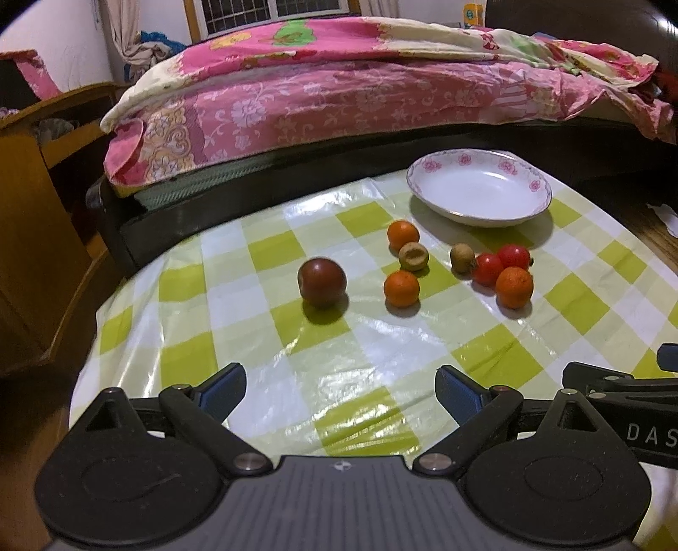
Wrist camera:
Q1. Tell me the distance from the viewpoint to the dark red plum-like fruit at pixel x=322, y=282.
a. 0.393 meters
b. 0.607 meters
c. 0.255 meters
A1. c.

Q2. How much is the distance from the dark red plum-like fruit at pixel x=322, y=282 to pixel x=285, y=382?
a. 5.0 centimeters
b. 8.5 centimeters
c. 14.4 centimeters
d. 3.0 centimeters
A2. b.

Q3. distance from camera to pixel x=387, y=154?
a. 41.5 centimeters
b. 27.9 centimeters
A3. a.

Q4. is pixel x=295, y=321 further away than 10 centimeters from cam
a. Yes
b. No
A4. a.

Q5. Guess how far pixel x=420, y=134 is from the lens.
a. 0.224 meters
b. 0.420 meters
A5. b.

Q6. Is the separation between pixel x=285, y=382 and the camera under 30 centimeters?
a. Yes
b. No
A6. a.

